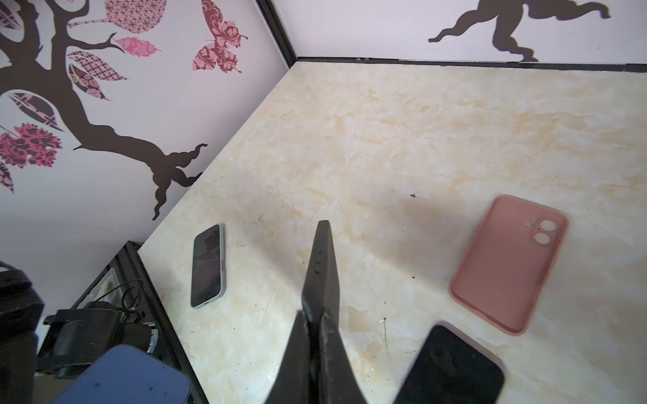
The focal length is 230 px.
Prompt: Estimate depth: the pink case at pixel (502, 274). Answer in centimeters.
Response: 26.7 cm.

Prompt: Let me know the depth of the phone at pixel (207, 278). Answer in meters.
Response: Looks like 0.436 m.

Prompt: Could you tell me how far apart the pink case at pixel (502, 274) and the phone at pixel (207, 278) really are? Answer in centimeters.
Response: approx 46.3 cm

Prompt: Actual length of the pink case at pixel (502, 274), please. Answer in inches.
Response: About 6.0 in.

